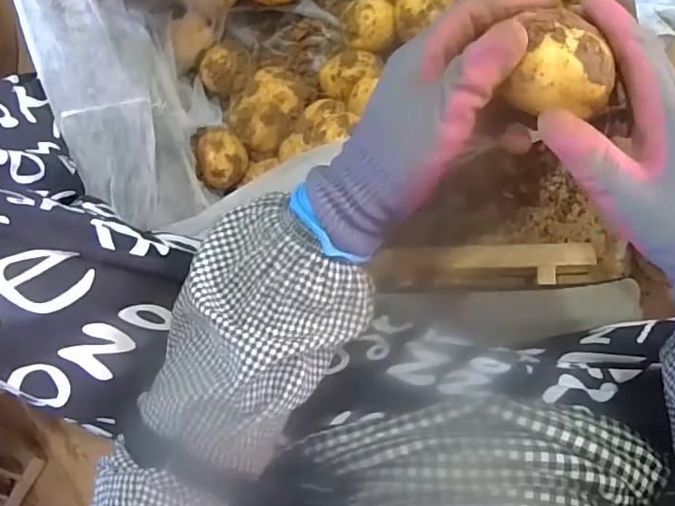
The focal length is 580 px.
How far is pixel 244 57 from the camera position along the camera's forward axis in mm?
624

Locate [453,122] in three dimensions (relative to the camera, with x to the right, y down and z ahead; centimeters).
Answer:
(5.5, -6.2, 26.8)

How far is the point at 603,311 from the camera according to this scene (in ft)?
1.583

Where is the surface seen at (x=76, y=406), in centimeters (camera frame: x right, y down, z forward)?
(-16.8, 10.0, 33.0)

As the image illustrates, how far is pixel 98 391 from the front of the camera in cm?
33.2

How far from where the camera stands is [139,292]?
13.28 inches

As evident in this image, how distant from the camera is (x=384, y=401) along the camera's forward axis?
1.240 ft

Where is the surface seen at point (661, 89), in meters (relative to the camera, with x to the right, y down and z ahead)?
(0.156, -0.077, 0.239)

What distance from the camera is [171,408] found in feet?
1.016

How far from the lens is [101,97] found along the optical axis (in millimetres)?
459

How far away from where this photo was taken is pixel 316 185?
292 millimetres

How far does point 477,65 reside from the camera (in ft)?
0.857
